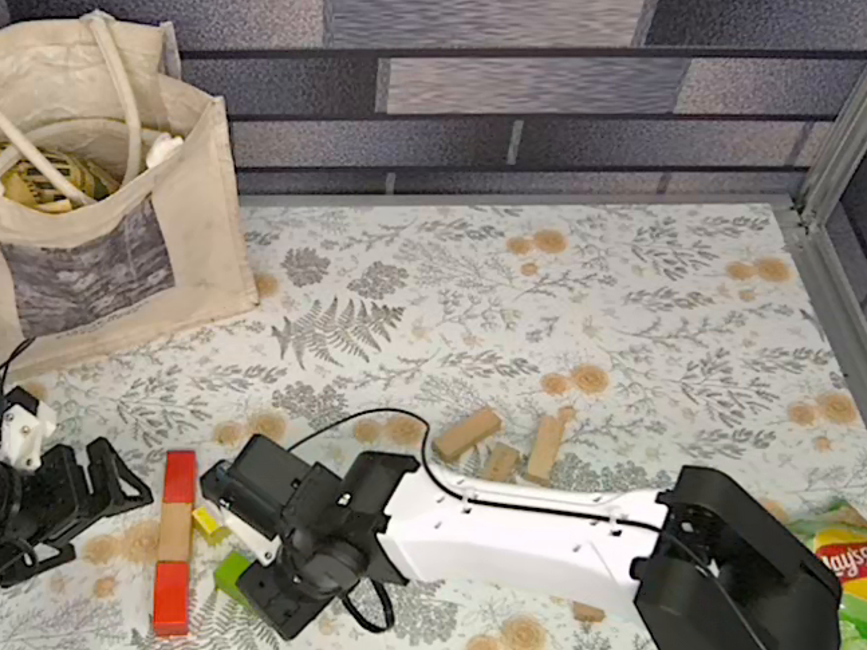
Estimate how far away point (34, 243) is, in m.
0.864
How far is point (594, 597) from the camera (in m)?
0.540
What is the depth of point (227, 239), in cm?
104.0
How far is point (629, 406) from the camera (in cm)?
104.9
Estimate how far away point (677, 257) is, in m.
1.184
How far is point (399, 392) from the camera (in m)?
1.057
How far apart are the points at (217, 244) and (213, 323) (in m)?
0.111
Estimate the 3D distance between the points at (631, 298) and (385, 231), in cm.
30.4
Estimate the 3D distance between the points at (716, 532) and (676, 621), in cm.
8.7
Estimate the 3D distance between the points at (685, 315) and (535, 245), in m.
0.191
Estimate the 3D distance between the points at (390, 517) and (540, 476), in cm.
40.8
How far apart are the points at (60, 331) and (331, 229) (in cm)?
36.8
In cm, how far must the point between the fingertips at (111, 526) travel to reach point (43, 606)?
12.5
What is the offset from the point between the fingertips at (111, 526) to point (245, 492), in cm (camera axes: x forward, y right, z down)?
-14.6, 12.7, -6.0
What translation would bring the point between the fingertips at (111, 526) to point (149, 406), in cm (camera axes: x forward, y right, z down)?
19.0, 0.3, -8.3
